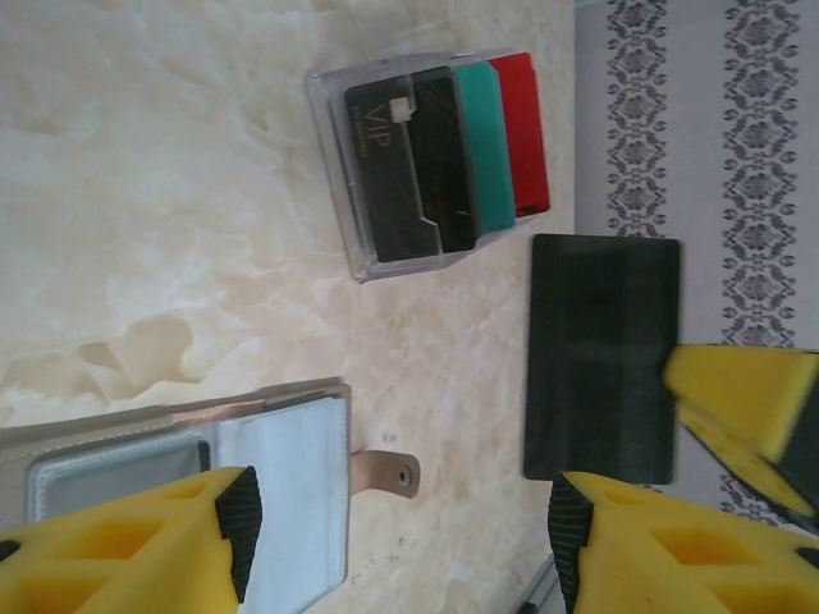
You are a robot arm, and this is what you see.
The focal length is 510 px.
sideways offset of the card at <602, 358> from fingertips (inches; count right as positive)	+2.7
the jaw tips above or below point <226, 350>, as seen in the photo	below
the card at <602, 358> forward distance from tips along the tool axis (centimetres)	8.0
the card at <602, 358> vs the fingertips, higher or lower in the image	higher
